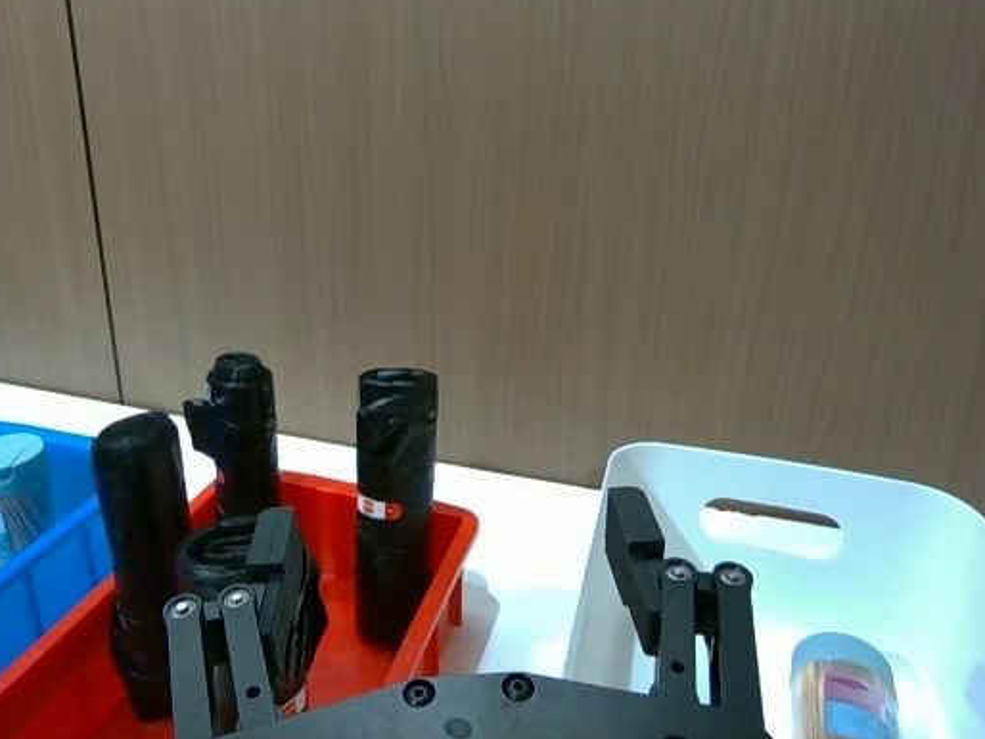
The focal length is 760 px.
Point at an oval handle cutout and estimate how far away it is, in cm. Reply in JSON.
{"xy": [786, 531], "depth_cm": 46.5}
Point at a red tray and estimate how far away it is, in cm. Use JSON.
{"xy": [62, 694], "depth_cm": 36.4}
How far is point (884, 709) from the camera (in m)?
0.361
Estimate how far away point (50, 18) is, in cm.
63.5
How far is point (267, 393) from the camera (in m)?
0.450
